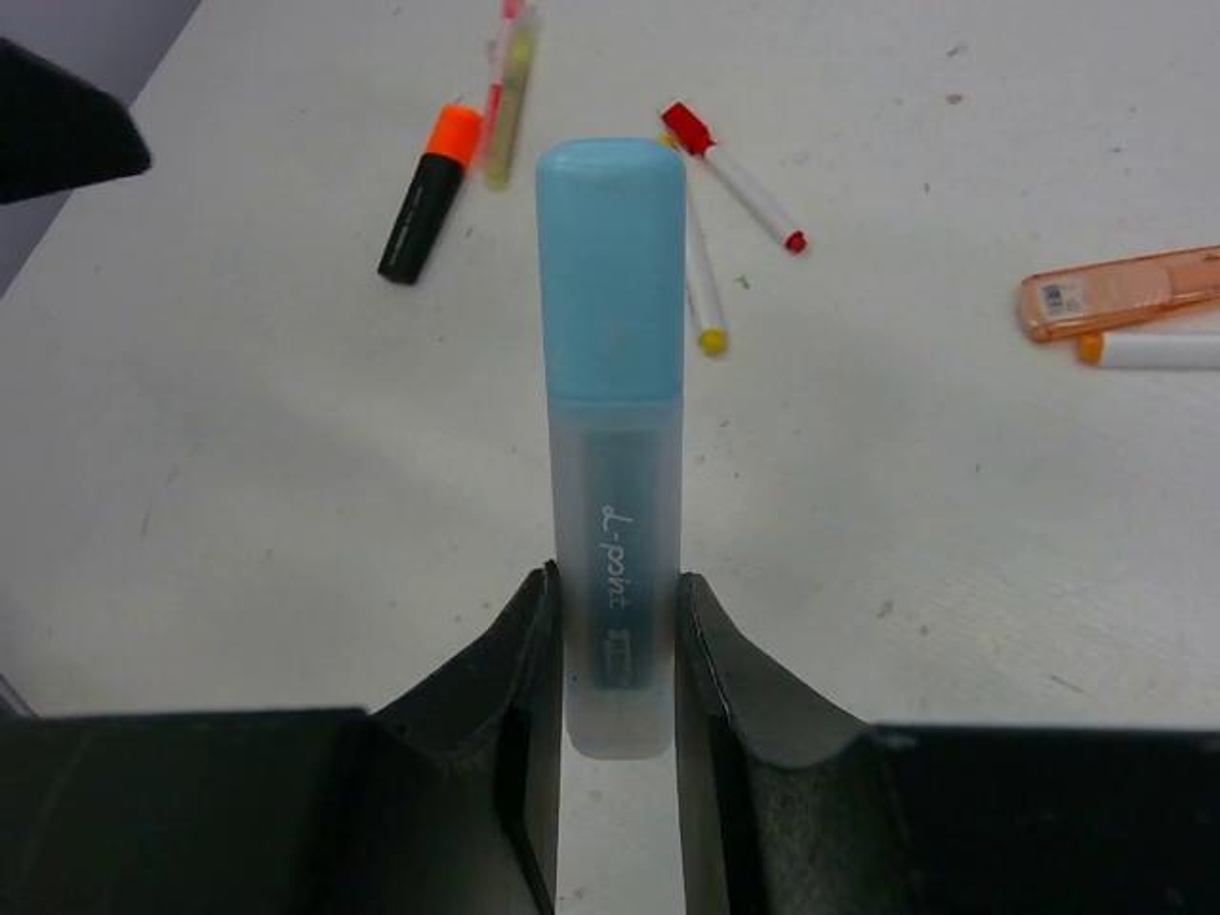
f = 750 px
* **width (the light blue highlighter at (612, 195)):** 2 cm
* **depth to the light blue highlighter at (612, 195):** 11 cm
